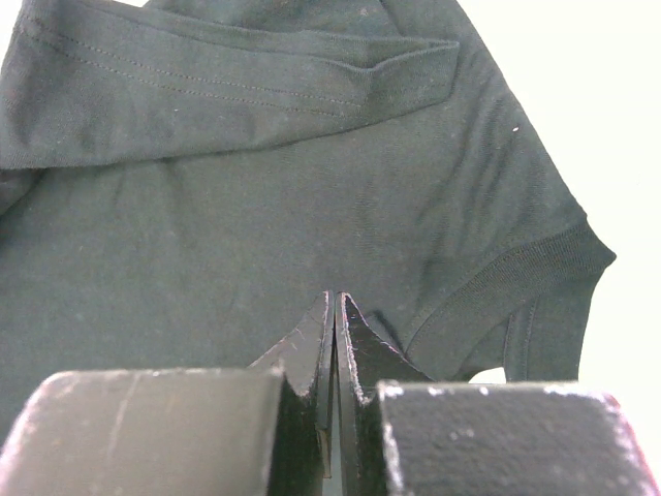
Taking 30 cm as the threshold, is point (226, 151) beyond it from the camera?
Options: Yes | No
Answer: No
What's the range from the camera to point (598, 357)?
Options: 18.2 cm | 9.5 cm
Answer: 18.2 cm
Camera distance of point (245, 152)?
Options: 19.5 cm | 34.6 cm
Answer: 19.5 cm
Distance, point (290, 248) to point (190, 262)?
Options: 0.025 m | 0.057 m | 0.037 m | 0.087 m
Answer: 0.057 m
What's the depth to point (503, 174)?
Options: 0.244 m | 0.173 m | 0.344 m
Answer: 0.173 m
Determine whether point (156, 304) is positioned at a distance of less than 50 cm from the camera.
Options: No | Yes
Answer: Yes
